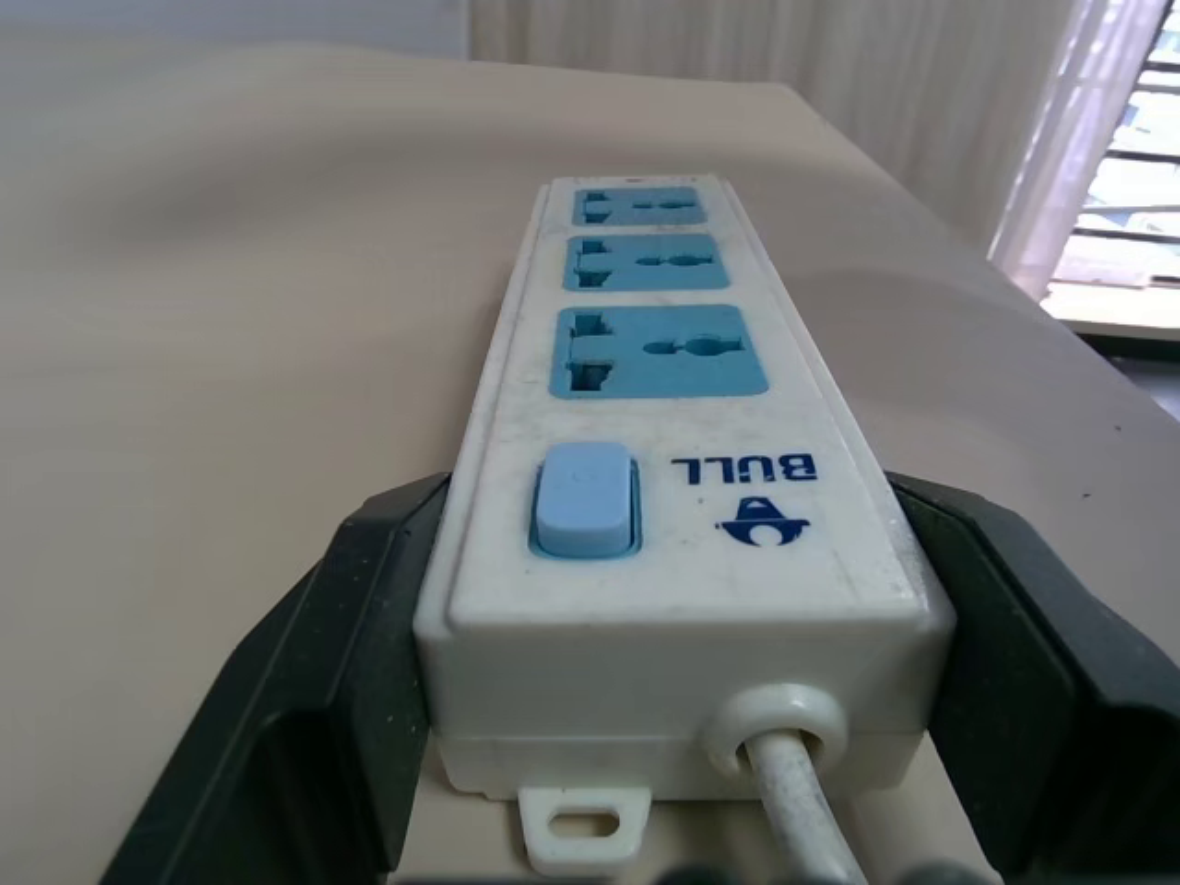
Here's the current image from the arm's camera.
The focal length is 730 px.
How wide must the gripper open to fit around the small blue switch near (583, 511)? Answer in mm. approximately 11 millimeters
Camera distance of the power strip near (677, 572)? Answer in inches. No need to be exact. approximately 3 inches
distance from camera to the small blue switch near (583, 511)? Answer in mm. approximately 84 millimeters
